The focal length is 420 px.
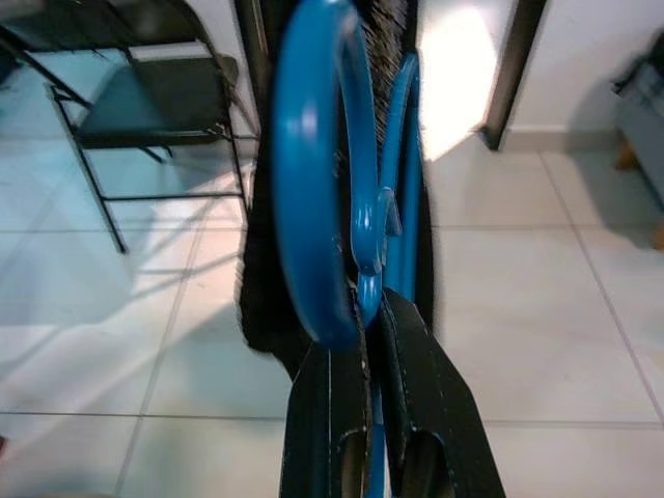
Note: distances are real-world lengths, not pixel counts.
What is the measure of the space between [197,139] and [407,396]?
93.3cm

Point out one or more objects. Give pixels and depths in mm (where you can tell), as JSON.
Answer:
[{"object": "hook", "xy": [316, 175], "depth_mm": 61}, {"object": "folding chair", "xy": [157, 104]}]

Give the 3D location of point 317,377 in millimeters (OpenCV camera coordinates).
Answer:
(-2, 22, 70)

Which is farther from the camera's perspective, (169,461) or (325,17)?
(169,461)

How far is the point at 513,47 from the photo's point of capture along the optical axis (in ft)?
3.827

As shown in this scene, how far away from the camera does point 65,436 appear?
83.9 cm

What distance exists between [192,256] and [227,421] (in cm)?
47.4

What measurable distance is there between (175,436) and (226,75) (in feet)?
2.528

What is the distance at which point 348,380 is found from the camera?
0.226 feet

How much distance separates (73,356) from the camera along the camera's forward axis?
94.0 cm

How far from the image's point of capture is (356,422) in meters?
0.063

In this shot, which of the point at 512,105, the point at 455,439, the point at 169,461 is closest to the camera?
the point at 455,439

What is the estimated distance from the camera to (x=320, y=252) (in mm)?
63

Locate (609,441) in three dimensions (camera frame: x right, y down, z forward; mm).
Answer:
(523, 375, 792)

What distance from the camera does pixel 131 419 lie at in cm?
84.7

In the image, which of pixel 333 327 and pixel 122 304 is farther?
pixel 122 304

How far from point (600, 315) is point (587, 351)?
0.099 metres

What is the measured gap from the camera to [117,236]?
1.143m
